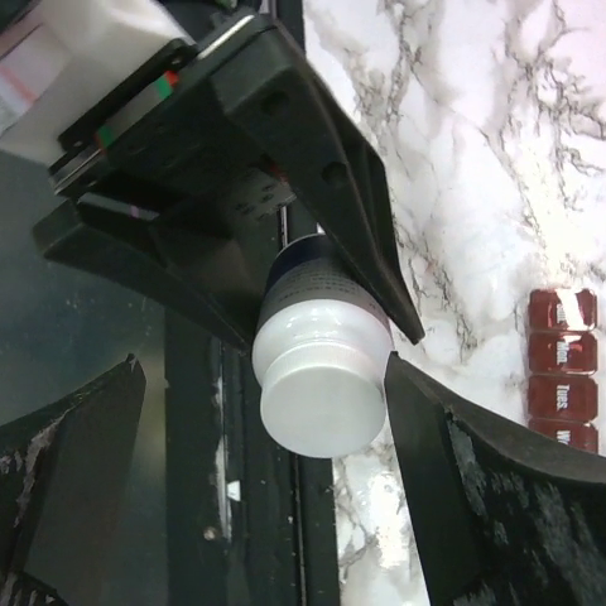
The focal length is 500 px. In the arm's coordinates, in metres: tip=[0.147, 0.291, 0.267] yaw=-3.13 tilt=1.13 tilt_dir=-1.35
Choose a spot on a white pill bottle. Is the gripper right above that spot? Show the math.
White pill bottle: pixel (323, 341)
Spot straight below the gripper: (268, 372)
Offset right in the picture ≈ 0.016 m
Offset up in the picture ≈ 0.009 m
Picture right, in the arm's axes = (cos(yaw), sin(yaw)) = (cos(-3.13), sin(-3.13)) = (-1.000, -0.012)
Picture up, in the arm's axes = (-sin(yaw), cos(yaw)) = (0.012, -1.000)
Move = offset right × picture right + offset up × picture up = 0.016 × (-1.000, -0.012) + 0.009 × (0.012, -1.000) = (-0.016, -0.009) m
Target = tip + move = (0.147, 0.291) + (-0.016, -0.009) = (0.131, 0.282) m
Distance to move = √((-0.016)² + (-0.009)²) = 0.018 m
Lined up (within 0.02 m)? 0.018 < 0.02, so yes
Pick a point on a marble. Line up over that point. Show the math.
Marble: pixel (523, 120)
Spot straight below the gripper: (268, 372)
Offset right in the picture ≈ 0.099 m
Offset up in the picture ≈ 0.205 m
Picture right, in the arm's axes = (cos(yaw), sin(yaw)) = (cos(-3.13), sin(-3.13)) = (-1.000, -0.012)
Picture up, in the arm's axes = (-sin(yaw), cos(yaw)) = (0.012, -1.000)
Move = offset right × picture right + offset up × picture up = 0.099 × (-1.000, -0.012) + 0.205 × (0.012, -1.000) = (-0.097, -0.206) m
Target = tip + move = (0.147, 0.291) + (-0.097, -0.206) = (0.050, 0.085) m
Distance to move = √((-0.097)² + (-0.206)²) = 0.228 m
Already lined up (within 0.02 m)? 0.228 ≥ 0.02, so no
